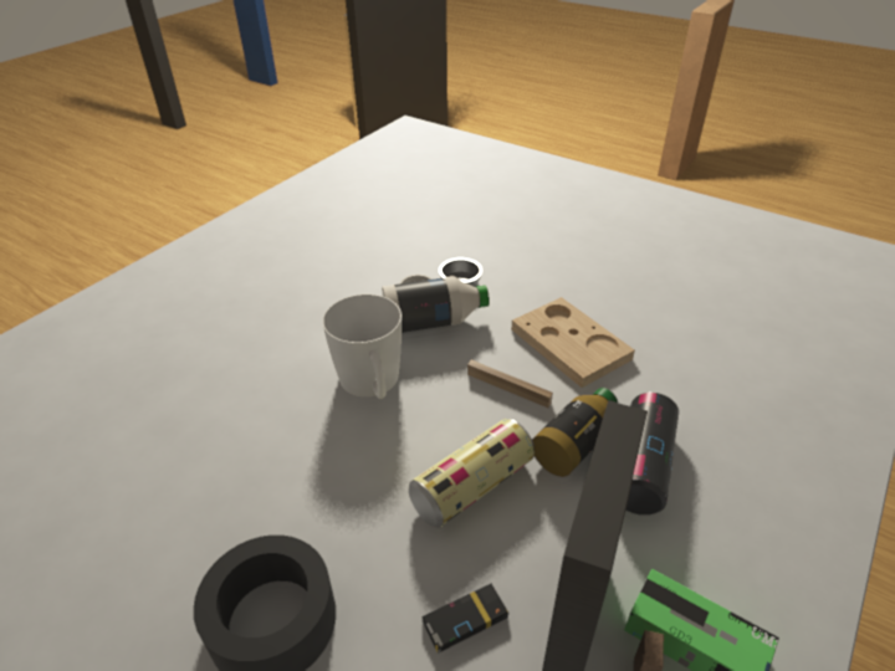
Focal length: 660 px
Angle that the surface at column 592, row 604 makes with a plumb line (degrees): 0 deg
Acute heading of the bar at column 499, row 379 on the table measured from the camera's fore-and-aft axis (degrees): 58 deg
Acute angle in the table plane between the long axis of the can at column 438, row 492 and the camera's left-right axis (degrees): 40 deg
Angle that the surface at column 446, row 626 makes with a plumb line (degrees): 90 deg
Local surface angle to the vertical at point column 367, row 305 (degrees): 3 deg
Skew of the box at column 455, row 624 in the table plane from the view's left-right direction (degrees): 27 deg
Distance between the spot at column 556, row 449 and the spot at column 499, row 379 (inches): 6 in
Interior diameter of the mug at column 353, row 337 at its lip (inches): 4 in
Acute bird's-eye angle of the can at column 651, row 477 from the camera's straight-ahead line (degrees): 21 deg
